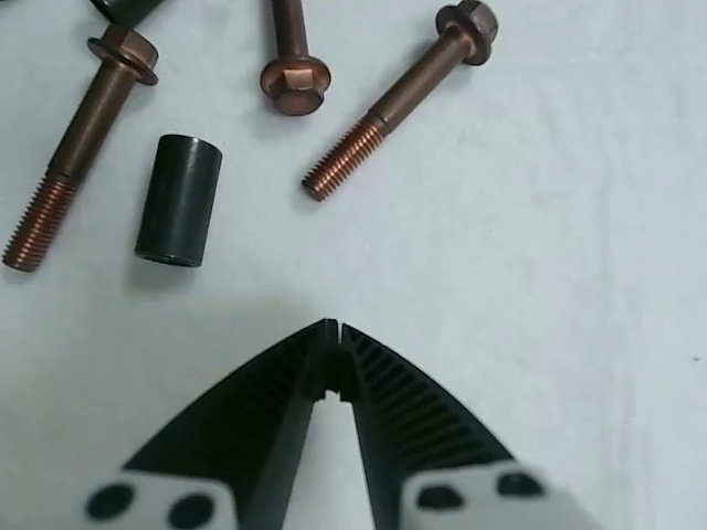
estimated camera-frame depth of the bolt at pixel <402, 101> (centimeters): 14.2
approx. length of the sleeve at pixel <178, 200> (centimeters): 3.4
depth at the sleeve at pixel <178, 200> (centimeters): 13.2
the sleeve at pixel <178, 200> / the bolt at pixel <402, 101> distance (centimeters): 6.8
